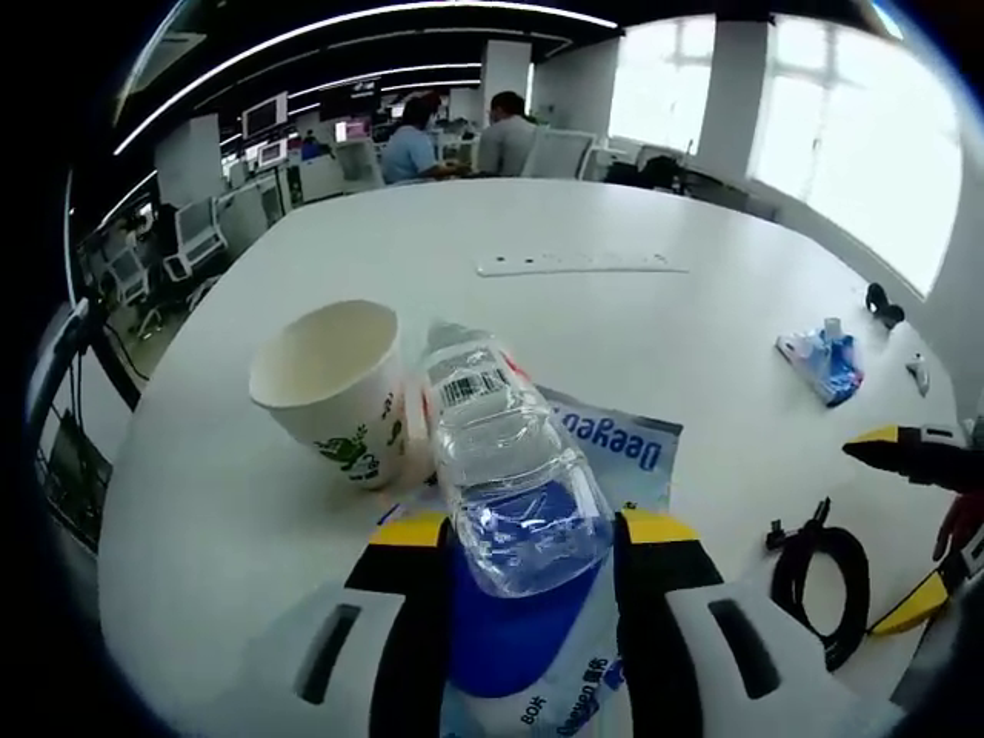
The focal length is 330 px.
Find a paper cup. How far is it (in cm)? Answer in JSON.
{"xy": [326, 375], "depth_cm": 14.6}
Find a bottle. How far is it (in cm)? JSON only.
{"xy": [531, 514], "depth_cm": 10.3}
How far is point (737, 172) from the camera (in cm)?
185.1
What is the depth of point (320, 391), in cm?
14.4
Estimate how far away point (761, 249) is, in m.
0.586
